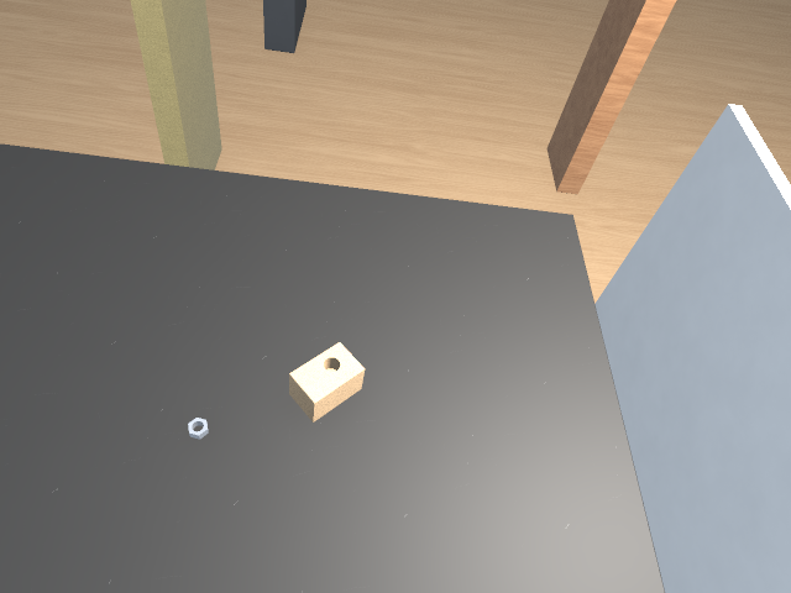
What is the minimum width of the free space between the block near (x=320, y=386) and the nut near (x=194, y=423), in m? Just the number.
0.096
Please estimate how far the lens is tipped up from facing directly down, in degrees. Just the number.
39
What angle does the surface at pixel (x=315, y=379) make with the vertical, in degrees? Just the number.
90
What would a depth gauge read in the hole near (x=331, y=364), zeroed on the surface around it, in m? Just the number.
0.025
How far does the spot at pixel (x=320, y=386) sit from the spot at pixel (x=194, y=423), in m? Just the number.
0.143
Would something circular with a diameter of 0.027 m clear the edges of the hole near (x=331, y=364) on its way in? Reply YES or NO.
NO
